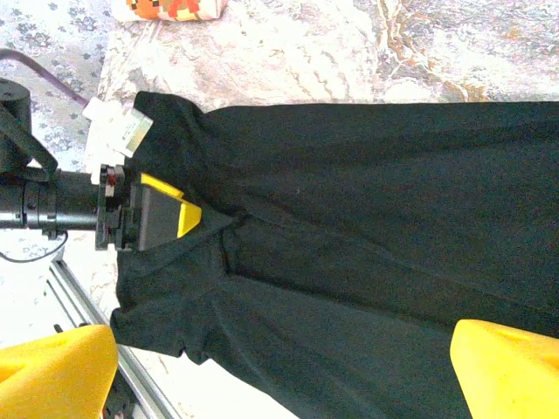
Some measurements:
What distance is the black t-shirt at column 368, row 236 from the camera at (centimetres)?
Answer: 26.0 cm
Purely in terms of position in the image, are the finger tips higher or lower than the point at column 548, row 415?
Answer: higher
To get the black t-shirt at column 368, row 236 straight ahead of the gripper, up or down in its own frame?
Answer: down
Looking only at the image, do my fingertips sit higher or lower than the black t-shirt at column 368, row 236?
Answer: lower
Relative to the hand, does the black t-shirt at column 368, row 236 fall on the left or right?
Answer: right
